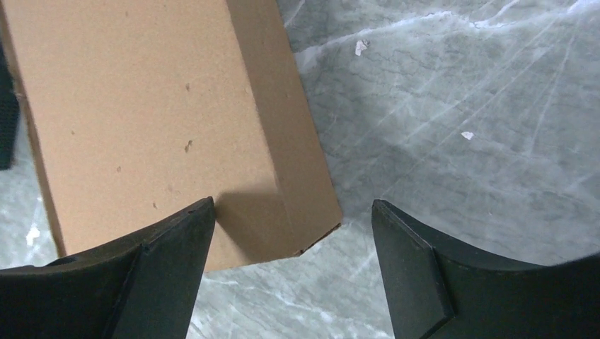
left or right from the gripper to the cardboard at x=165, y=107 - left
